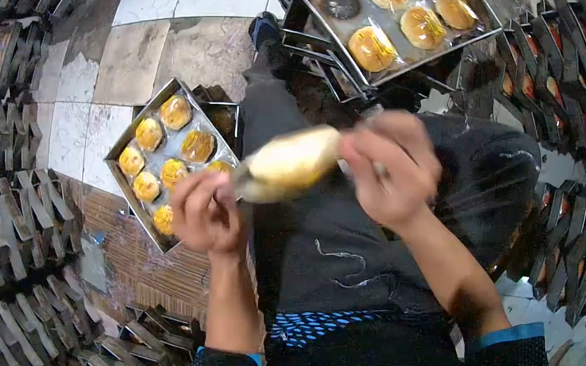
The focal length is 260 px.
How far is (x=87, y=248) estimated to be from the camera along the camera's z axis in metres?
1.080

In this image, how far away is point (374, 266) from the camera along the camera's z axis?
1.156 feet

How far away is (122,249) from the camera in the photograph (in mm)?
1038

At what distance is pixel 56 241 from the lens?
0.869 metres

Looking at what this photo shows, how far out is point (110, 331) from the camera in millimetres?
1157

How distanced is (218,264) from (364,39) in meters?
0.465

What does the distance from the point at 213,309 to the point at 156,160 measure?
62.5cm

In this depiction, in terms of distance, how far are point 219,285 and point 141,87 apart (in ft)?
3.213

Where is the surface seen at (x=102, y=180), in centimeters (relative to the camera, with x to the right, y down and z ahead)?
(-91.4, -2.5, 99.8)

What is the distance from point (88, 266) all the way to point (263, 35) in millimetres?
1508

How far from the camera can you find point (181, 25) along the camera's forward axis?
2.757ft

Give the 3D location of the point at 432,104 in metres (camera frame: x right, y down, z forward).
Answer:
(0.527, -0.298, 0.836)

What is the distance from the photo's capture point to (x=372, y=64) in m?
0.444

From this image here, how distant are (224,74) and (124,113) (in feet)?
1.668

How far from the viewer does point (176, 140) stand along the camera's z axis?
2.510 feet

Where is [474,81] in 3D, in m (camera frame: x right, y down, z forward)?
(0.692, -0.387, 0.745)

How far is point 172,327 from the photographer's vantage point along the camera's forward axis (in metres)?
0.986
